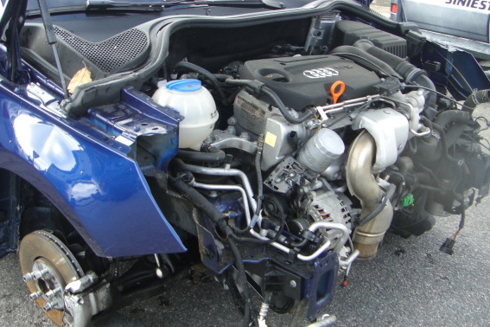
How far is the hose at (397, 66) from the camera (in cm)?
179.0
